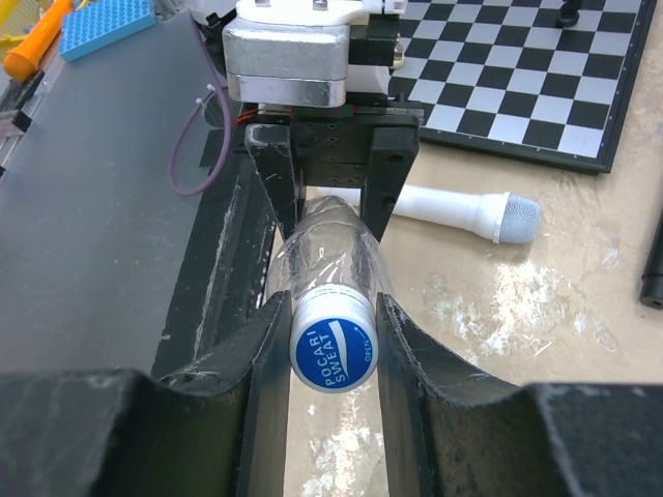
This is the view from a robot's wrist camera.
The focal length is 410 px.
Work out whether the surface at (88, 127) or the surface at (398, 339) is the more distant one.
surface at (88, 127)

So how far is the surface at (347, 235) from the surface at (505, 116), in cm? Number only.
35.4

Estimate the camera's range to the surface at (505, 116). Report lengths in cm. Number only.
44.6

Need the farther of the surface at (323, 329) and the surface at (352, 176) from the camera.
surface at (352, 176)

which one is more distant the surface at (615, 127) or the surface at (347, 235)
surface at (615, 127)

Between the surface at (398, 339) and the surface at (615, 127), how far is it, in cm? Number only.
43.1

